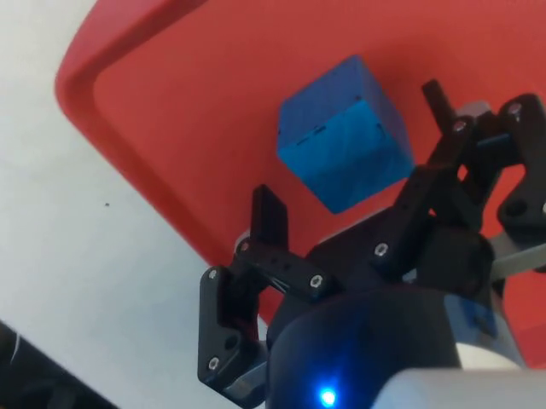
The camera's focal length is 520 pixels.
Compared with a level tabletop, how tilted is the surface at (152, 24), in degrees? 26°
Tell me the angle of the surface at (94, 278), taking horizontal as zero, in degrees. 0°
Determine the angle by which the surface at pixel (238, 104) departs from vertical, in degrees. 90°
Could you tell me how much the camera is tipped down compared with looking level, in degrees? 51°
